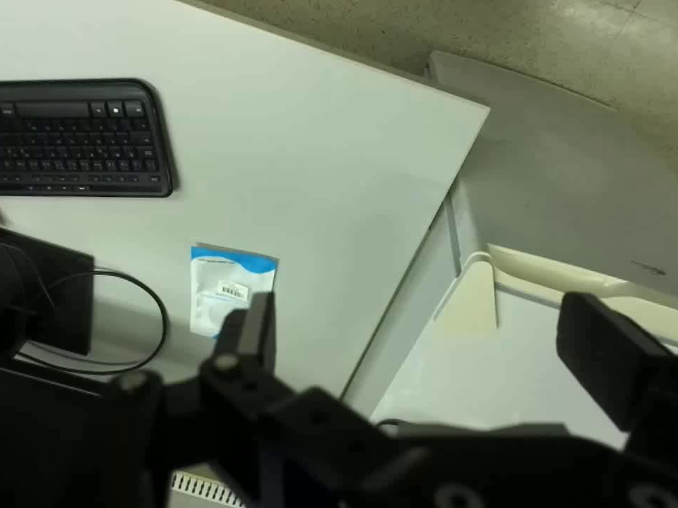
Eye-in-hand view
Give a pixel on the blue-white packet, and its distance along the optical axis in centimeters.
(228, 282), 87.7 centimetres
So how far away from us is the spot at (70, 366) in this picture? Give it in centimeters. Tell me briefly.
Roughly 105.5 centimetres.
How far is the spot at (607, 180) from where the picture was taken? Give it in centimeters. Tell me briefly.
I'd estimate 90.3 centimetres.
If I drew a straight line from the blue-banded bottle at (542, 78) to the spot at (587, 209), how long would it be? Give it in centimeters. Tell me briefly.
I can't spot any blue-banded bottle.
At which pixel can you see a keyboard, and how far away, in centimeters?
(31, 144), 73.8 centimetres
